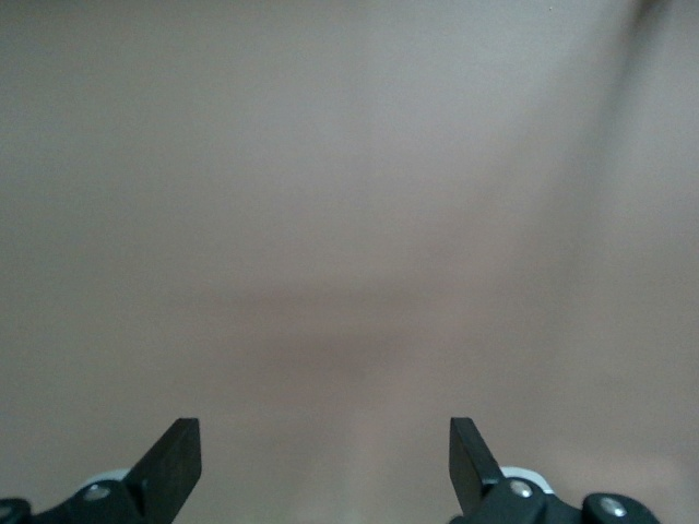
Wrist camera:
I wonder if pixel (269, 497) is further away from the camera than pixel (356, 46).
Answer:
yep
Quick one: depth of pixel (47, 147)? Reply in plain English.
Answer:
Somewhere near 0.600 meters.
What is the distance between the camera and pixel (37, 276)? Reply in plain English.
Answer:
Somewhere near 0.632 meters.
Work out how far pixel (356, 46) is from pixel (269, 497). Reply in plain English.
Answer:
0.718 meters
